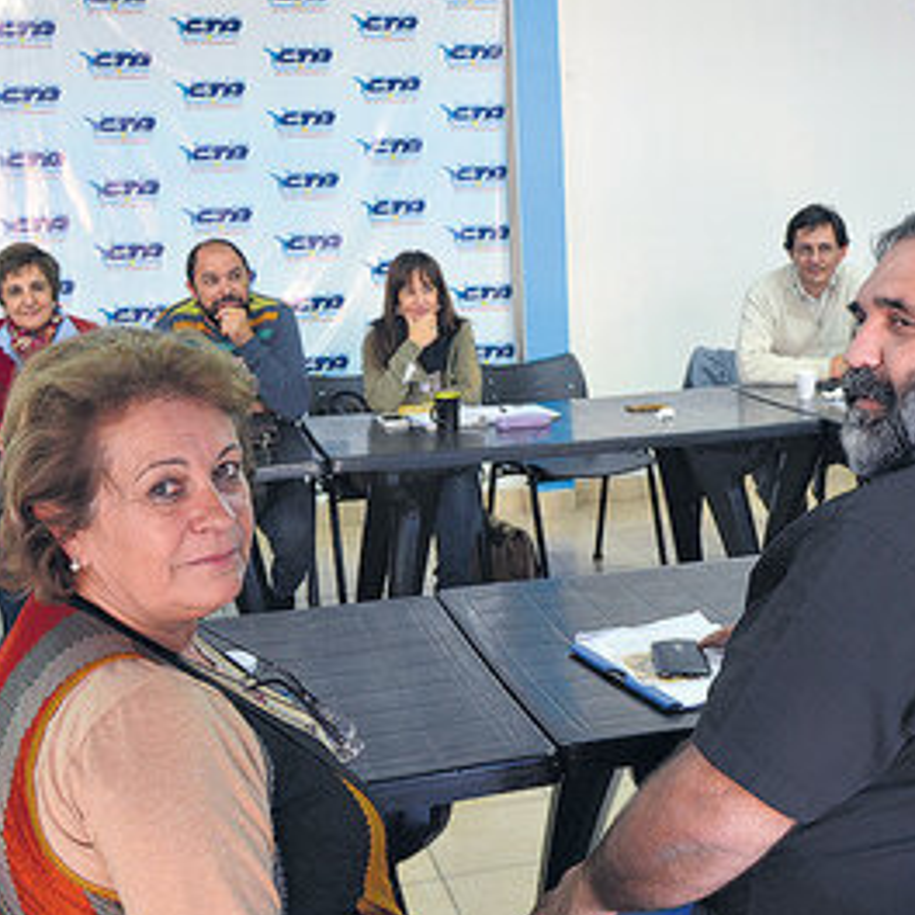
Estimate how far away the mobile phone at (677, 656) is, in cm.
192.8
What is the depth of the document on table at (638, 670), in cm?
197.9
